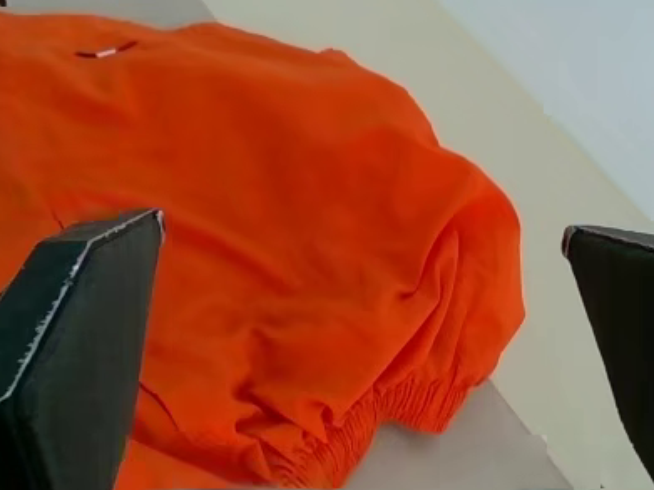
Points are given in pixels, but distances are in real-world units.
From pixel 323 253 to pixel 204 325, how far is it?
0.07 meters

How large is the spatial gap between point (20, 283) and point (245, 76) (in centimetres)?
30.8

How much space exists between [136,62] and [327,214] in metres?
0.14

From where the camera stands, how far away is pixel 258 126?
0.35m

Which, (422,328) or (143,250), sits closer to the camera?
(143,250)

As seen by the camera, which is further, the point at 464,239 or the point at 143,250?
the point at 464,239

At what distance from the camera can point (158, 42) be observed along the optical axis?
382 mm

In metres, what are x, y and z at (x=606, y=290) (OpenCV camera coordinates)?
(0.039, 0.006, 0.092)

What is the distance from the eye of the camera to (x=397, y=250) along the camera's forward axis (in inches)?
13.07

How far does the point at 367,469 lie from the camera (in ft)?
1.01

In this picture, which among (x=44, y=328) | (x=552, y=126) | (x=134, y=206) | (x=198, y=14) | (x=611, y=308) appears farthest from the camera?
(x=552, y=126)

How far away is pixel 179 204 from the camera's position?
0.32m

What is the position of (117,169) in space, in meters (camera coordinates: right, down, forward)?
(-0.102, -0.037, 0.320)

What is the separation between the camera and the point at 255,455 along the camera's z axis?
0.25 meters

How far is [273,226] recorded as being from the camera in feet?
1.10

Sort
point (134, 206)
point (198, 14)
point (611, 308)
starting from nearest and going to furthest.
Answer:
point (611, 308) < point (134, 206) < point (198, 14)

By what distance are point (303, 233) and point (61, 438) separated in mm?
271

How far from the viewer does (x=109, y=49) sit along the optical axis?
36.8cm

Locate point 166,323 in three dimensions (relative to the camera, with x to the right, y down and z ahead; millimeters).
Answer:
(-66, 32, 276)

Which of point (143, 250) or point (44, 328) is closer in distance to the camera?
point (44, 328)

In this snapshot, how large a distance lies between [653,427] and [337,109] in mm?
289

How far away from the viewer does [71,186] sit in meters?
0.30
